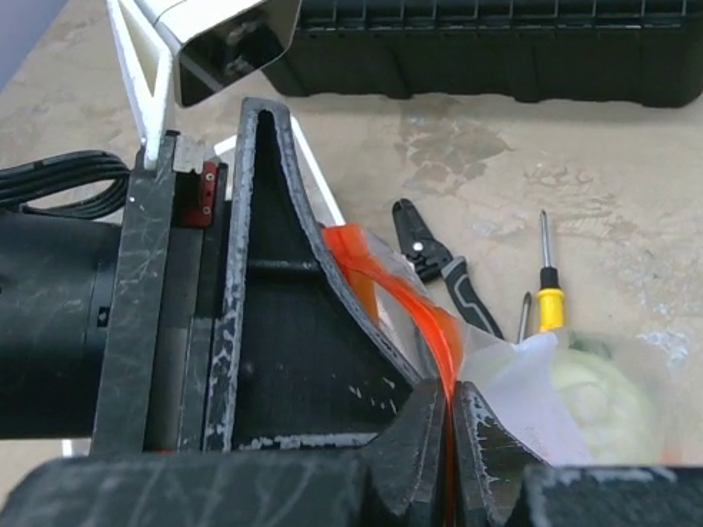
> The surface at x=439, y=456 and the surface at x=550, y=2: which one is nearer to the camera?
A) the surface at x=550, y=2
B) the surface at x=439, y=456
B
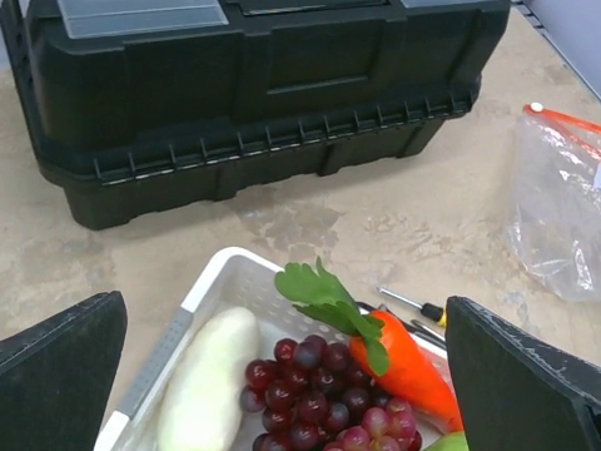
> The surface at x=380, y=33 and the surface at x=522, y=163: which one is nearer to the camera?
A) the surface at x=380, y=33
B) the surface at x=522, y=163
A
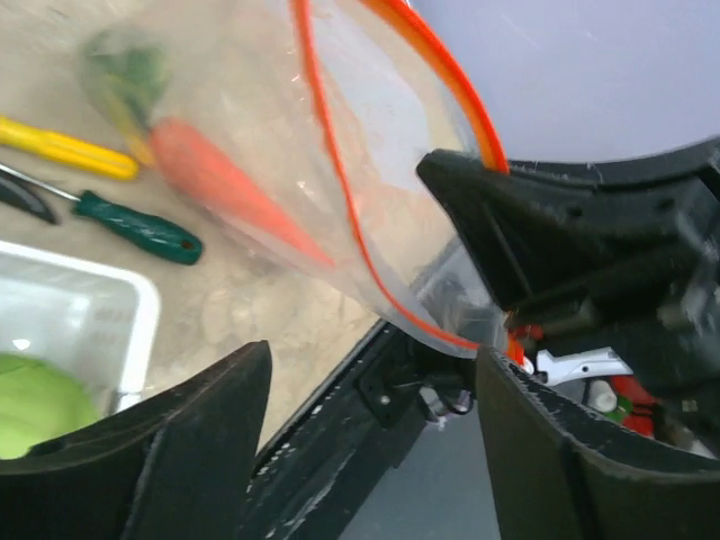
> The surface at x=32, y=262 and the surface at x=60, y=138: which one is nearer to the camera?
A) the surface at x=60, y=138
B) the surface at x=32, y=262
B
